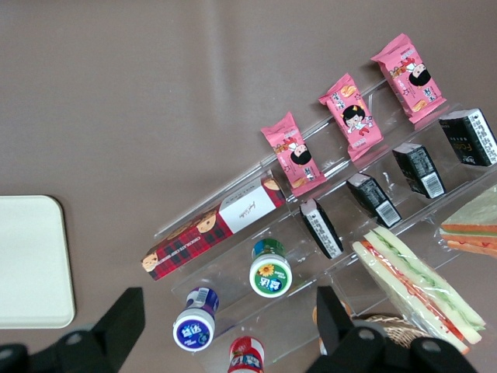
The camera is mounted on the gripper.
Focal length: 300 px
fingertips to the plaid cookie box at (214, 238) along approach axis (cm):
27.9
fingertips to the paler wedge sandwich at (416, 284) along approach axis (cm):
17.5
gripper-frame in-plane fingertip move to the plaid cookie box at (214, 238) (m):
0.046 left and 0.058 down
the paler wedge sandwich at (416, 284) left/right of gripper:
right
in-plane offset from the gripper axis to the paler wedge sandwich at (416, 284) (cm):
19.6 right and 8.0 down
